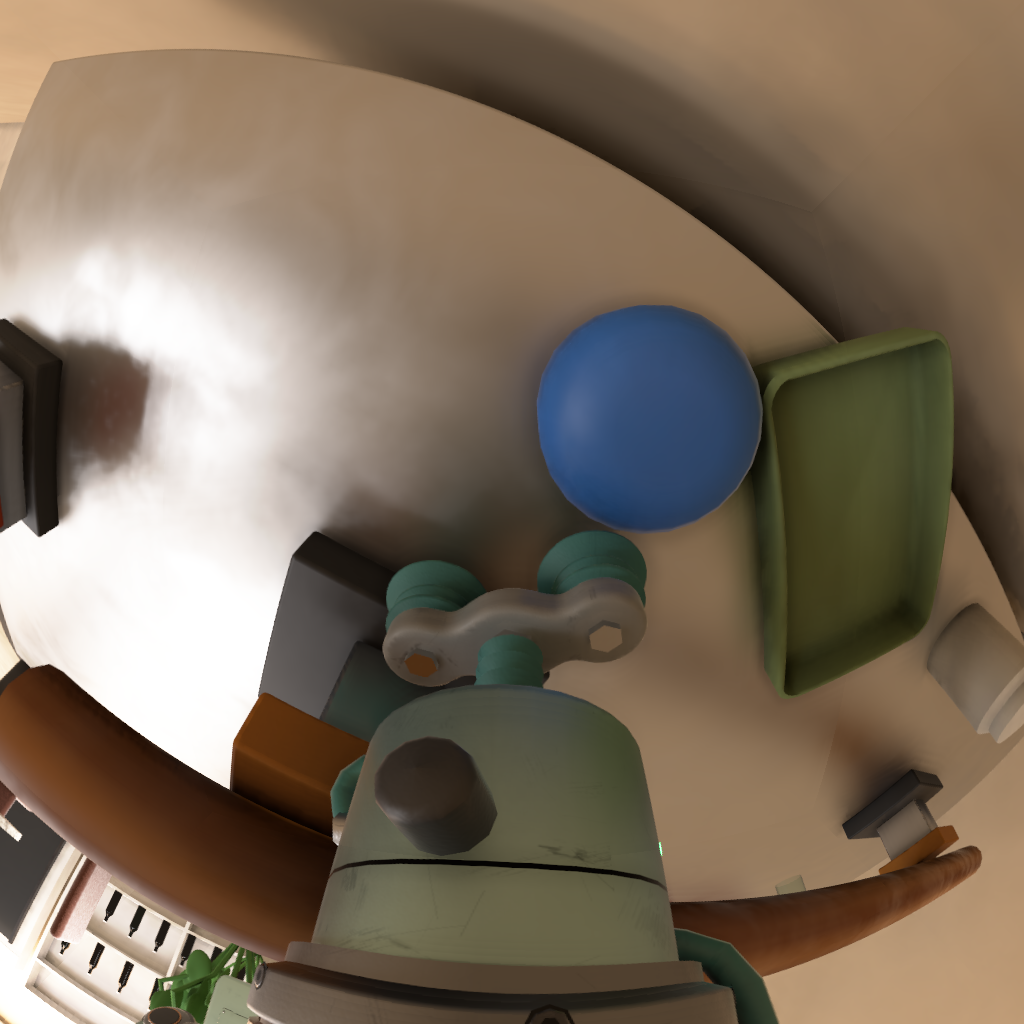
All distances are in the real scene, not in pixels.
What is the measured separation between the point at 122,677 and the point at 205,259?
0.274 meters

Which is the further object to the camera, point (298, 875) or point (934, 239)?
point (934, 239)

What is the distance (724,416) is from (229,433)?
0.527 feet

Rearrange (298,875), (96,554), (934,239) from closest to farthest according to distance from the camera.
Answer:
(298,875) < (934,239) < (96,554)

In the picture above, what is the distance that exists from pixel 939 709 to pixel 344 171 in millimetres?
471

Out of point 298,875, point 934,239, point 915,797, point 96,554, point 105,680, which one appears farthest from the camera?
point 915,797

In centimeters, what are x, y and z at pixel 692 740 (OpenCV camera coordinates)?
(9.4, 11.8, 19.6)

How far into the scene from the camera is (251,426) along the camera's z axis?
0.449 feet

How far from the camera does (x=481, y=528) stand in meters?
0.150

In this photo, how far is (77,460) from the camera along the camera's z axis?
0.143m

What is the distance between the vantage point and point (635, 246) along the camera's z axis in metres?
0.112

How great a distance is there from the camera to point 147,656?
0.192m

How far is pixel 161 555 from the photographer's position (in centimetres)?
16.2

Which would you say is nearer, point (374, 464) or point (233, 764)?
point (233, 764)

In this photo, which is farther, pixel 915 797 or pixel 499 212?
pixel 915 797

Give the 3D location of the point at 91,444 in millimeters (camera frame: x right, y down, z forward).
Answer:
(-197, -32, 140)

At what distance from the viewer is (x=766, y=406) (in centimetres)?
10.8

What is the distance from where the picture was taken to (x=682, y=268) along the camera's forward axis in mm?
113

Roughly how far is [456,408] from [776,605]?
131 millimetres

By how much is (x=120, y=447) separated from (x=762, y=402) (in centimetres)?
24.5

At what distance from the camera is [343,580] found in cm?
13.8

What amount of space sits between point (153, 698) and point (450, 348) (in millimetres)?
294

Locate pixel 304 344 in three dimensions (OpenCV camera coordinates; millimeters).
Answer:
(-67, -54, 126)
